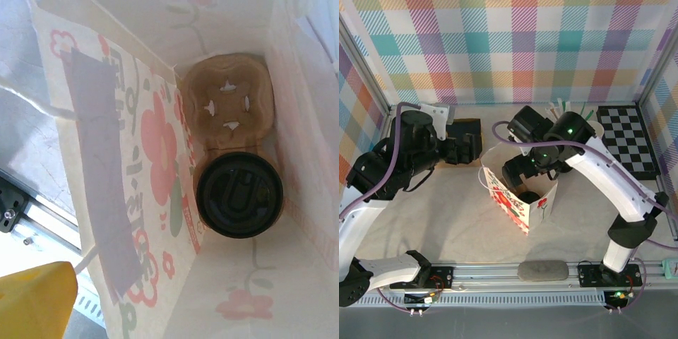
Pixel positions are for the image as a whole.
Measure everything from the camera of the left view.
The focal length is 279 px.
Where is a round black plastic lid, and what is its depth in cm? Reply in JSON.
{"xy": [241, 195], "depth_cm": 27.4}
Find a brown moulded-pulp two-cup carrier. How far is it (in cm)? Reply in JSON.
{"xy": [227, 106], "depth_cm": 37.1}
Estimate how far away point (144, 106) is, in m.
0.217
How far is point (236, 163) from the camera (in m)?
0.273
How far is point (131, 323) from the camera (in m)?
0.159
